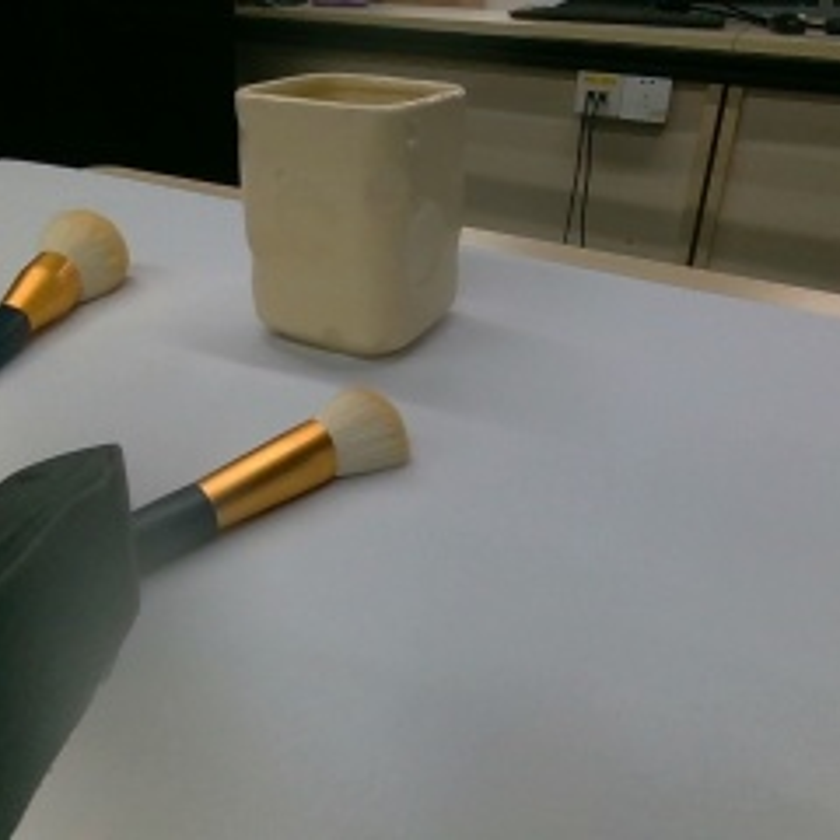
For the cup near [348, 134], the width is 4 inches.
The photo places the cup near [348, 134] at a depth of 11 inches.
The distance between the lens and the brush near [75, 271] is 15 inches.
